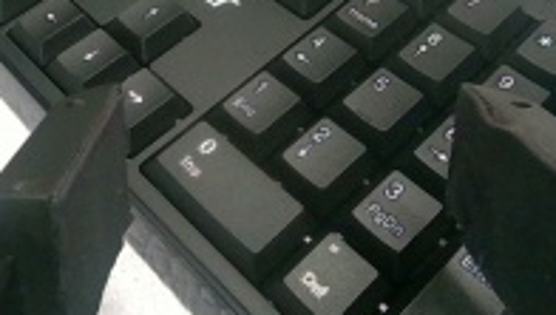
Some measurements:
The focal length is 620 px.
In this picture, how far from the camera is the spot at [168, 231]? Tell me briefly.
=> It's 0.129 m away.
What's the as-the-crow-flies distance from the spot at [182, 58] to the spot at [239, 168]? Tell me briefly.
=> About 0.037 m apart.
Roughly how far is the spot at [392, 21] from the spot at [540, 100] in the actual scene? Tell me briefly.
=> The distance is about 0.038 m.
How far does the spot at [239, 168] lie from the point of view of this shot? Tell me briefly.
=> The depth is 0.131 m.
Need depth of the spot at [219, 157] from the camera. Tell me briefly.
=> It's roughly 0.133 m from the lens.
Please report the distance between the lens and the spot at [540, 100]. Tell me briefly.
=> 0.140 m or so.
